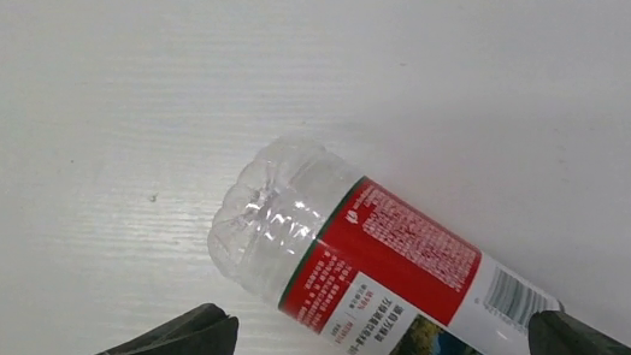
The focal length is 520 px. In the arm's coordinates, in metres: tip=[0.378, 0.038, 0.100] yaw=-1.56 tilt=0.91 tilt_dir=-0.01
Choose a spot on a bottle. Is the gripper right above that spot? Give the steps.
Bottle: pixel (326, 247)
Spot straight below the gripper: (378, 308)
Error right in the picture ≈ -0.018 m
Error up in the picture ≈ 0.021 m
Picture right, in the arm's axes = (cos(yaw), sin(yaw)) = (cos(-1.56), sin(-1.56)) = (0.011, -1.000)
Picture up, in the arm's axes = (-sin(yaw), cos(yaw)) = (1.000, 0.011)
Move = error right * picture right + error up * picture up = -0.018 * (0.011, -1.000) + 0.021 * (1.000, 0.011) = (0.021, 0.018) m
Target = tip + move = (0.378, 0.038) + (0.021, 0.018) = (0.399, 0.056) m
Distance to move = sqrt(0.021^2 + 0.018^2) = 0.028 m
Lined up (within 0.02 m)? 0.028 >= 0.02, so no
